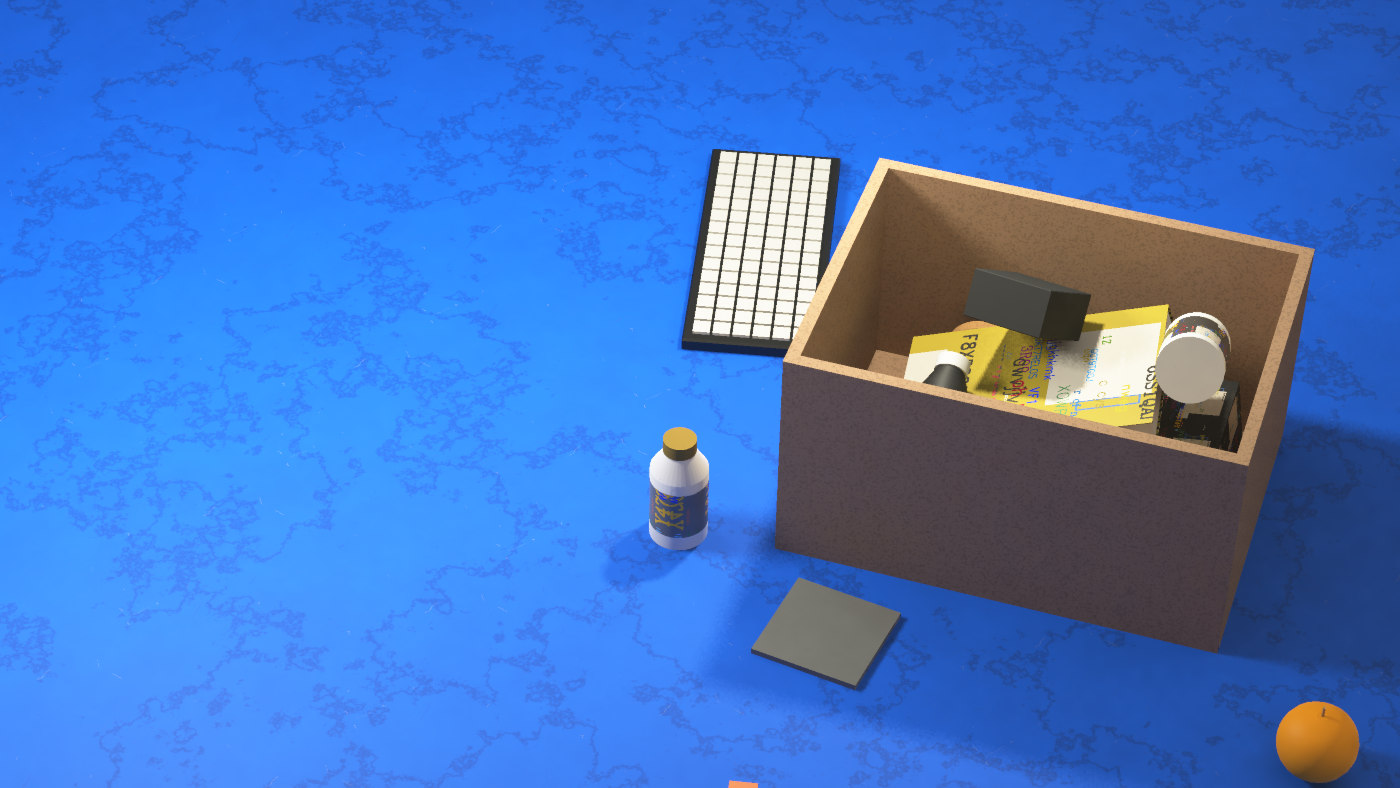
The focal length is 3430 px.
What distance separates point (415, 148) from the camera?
3.484 m

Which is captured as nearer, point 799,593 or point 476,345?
point 799,593

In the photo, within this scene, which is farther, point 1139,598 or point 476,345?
point 476,345

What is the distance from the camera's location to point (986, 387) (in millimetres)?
3037

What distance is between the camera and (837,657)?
294.5 centimetres

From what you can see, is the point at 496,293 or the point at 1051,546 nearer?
the point at 1051,546

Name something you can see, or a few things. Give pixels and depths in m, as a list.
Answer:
- bottle (679,492): 3.003 m

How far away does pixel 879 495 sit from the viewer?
2972 mm

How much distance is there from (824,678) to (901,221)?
0.461m

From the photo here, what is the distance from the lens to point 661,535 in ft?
9.987

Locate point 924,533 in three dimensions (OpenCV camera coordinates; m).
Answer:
(0.195, 0.121, 2.983)

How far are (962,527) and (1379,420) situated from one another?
47.6 cm

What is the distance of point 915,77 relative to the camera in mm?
3590

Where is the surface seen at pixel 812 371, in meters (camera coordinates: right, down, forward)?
(0.095, -0.019, 2.905)

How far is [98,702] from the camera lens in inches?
114.13

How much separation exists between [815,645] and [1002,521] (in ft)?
0.633

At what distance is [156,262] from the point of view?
131.49 inches

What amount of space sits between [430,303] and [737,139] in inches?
15.74
